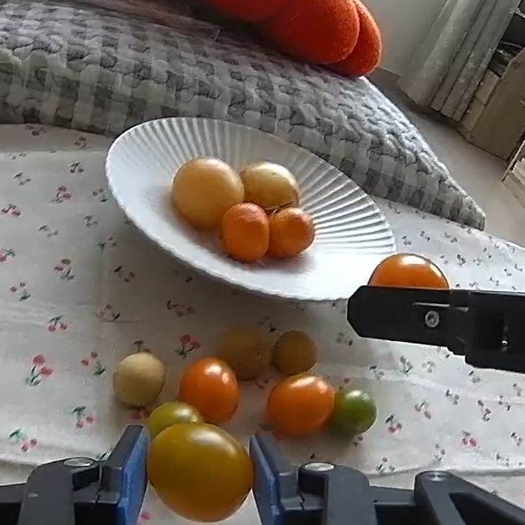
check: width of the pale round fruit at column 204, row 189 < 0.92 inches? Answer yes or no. no
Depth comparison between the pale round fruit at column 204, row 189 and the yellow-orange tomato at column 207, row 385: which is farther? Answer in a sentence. The pale round fruit is more distant.
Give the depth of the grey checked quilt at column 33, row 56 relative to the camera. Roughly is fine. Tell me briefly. Around 16 inches.
